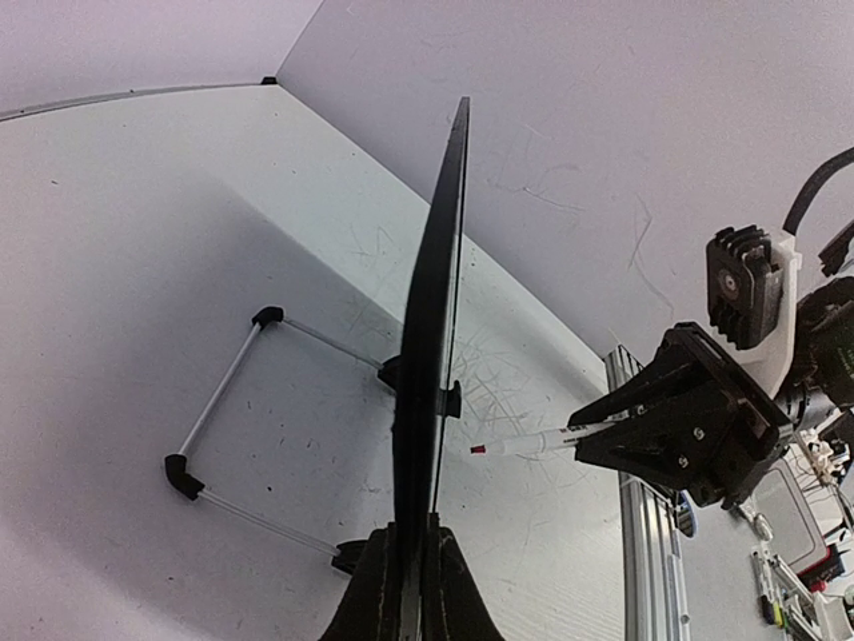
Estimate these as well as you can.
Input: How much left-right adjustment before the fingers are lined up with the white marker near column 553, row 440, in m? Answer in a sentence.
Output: With respect to the gripper tips, the lateral displacement of the white marker near column 553, row 440 is 0.064 metres to the right.
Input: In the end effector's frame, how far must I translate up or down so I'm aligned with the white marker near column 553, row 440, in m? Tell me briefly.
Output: Move 0.054 metres down.
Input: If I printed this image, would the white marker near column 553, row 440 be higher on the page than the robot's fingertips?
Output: Yes.
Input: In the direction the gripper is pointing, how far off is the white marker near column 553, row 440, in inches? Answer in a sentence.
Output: Only counting the approach direction, the white marker near column 553, row 440 is forward of the fingertip plane by 3.7 inches.
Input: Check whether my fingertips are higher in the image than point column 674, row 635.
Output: Yes.
